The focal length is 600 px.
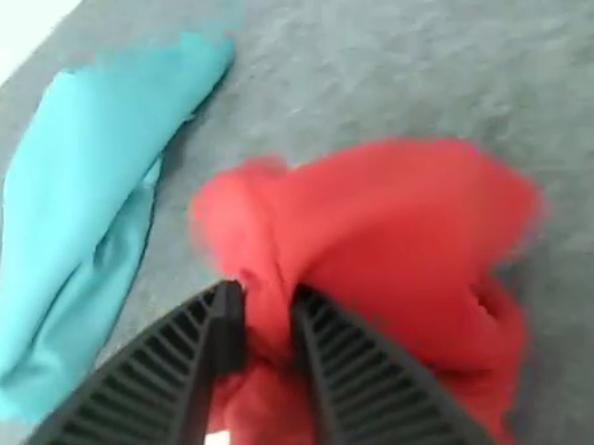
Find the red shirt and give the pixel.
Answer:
[394,227]

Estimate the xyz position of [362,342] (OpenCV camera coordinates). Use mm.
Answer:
(12, 21, 108)

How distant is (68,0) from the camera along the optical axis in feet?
1.518

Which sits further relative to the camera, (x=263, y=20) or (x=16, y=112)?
(x=16, y=112)

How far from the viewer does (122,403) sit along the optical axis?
93 mm

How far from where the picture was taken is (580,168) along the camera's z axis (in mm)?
285

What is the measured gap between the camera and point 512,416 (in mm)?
266

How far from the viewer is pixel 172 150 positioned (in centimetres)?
37.8

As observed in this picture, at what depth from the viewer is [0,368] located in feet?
1.026

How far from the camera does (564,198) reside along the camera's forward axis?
0.932ft

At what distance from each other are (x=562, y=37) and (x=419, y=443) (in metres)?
0.279

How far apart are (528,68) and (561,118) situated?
3.3 cm

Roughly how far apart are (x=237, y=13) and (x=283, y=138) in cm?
10.3

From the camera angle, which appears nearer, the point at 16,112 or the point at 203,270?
the point at 203,270

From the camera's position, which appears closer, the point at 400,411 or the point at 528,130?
the point at 400,411

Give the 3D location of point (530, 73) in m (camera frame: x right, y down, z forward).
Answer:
(0.119, -0.076, 0.307)

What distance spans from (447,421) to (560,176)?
22.9 cm

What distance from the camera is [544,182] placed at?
0.950 feet
